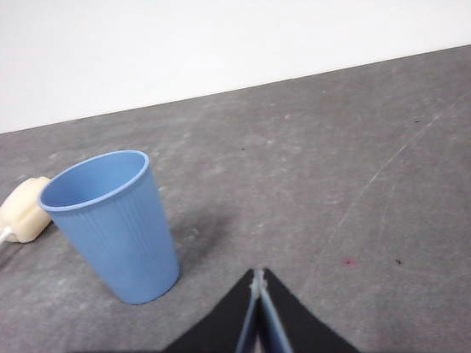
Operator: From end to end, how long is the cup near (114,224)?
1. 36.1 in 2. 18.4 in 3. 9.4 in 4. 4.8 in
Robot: 4
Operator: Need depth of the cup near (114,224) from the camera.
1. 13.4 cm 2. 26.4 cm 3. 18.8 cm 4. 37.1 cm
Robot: 2
